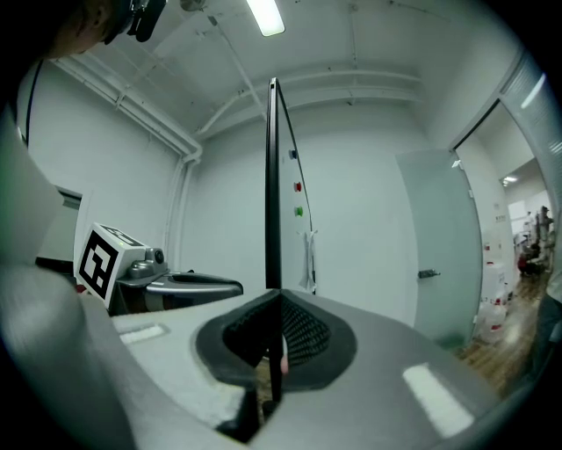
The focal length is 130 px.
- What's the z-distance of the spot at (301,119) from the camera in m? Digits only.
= 1.75
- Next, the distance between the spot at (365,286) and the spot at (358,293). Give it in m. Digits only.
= 0.11
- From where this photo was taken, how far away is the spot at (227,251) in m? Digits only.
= 1.63
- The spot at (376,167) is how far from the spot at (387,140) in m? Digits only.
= 0.53
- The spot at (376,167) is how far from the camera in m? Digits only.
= 1.31
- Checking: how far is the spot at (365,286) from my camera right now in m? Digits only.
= 1.14
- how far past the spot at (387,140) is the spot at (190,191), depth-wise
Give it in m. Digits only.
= 0.64
